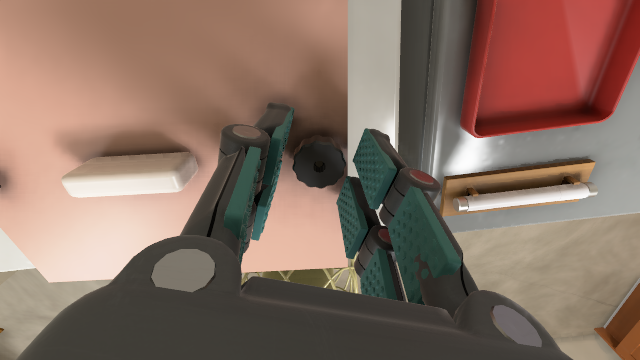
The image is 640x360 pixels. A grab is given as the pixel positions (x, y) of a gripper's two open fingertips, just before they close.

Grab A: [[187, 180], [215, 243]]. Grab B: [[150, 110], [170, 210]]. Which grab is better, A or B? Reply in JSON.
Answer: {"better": "B", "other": "finger_hits_object"}

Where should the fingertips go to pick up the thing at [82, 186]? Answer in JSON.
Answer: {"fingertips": [[127, 127], [157, 199]]}

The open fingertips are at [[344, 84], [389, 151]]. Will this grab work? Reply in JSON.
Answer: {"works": false, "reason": "misses"}

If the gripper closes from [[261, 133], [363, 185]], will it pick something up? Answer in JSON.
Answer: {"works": true}

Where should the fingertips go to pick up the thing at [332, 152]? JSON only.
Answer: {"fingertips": [[273, 156], [363, 154]]}

